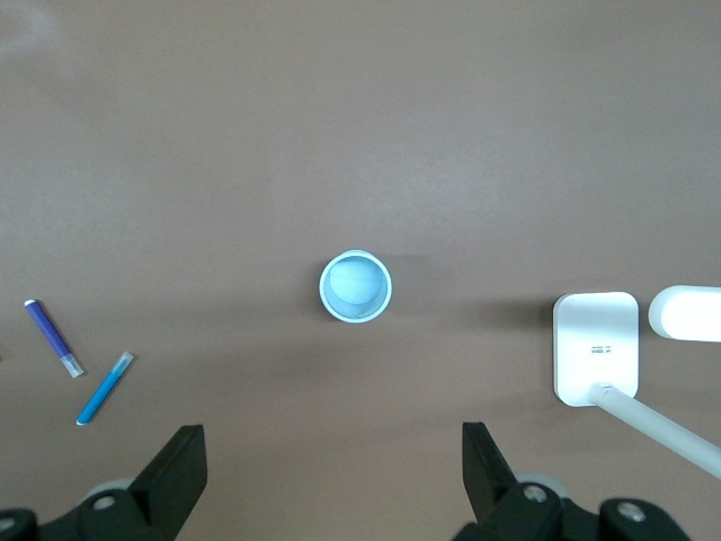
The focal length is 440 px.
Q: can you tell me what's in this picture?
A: a top-down view of a plain greyish-brown surface with a light blue cup, two markers, a white device with an arm, and dark gripper fingers at the bottom edge.
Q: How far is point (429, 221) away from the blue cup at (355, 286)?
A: 5.6 inches
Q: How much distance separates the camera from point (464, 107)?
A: 24.2 inches
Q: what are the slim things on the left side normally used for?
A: they look like markers, which are used for writing or drawing.
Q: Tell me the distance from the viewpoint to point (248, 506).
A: 26.8 inches
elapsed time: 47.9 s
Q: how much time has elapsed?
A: 47.9 seconds have elapsed.
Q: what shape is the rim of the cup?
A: round, like a circle
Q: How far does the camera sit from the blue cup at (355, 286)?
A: 25.1 inches
